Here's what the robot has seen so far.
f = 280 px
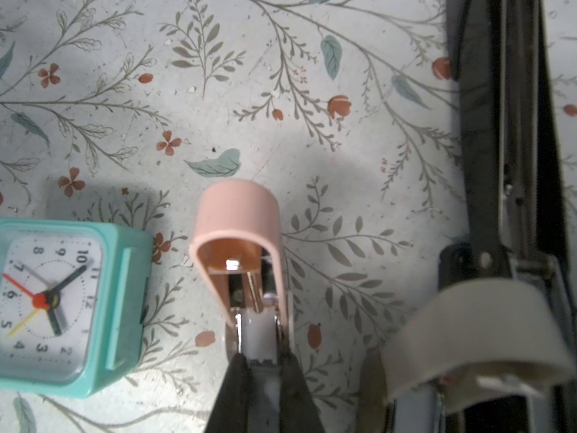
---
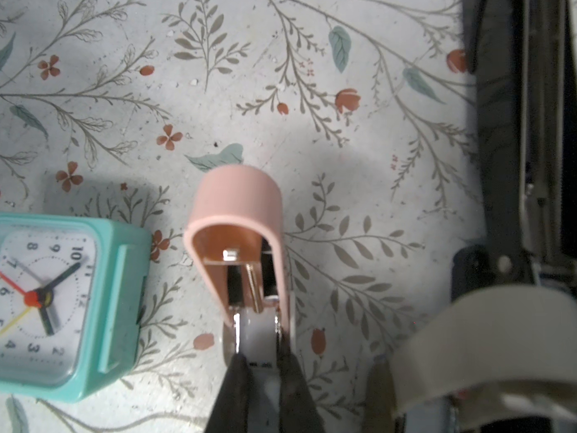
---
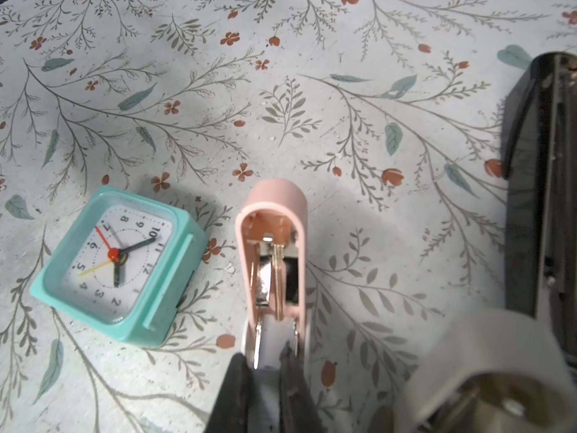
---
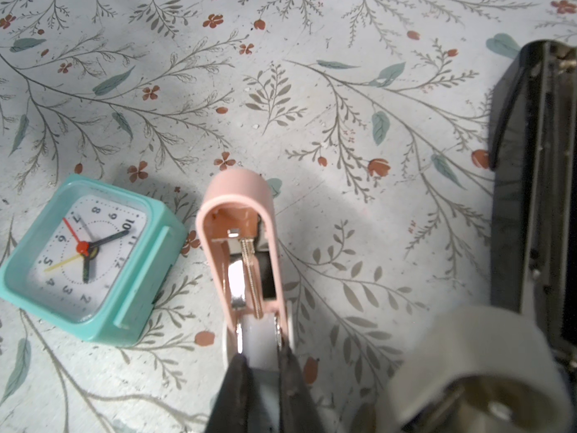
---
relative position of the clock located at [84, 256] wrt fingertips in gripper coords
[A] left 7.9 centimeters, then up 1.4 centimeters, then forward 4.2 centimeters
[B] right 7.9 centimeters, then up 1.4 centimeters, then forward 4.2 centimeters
[A] left 7.9 centimeters, then up 1.4 centimeters, then forward 4.2 centimeters
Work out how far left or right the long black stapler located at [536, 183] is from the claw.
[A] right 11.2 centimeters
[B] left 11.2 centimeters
[A] right 11.2 centimeters
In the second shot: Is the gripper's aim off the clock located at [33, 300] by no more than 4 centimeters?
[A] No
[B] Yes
[A] No
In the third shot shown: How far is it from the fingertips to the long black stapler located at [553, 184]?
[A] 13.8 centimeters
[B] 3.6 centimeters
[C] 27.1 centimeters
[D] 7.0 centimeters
[A] 13.8 centimeters
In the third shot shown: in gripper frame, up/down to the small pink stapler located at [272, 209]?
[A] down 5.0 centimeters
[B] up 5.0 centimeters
[B] up 5.0 centimeters
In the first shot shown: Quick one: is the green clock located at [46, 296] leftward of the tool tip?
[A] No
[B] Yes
[B] Yes
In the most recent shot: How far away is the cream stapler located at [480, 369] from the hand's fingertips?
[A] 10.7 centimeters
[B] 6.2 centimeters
[B] 6.2 centimeters
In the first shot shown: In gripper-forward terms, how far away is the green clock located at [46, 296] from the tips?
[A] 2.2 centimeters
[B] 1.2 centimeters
[A] 2.2 centimeters
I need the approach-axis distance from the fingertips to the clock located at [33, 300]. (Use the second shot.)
1.7 centimeters
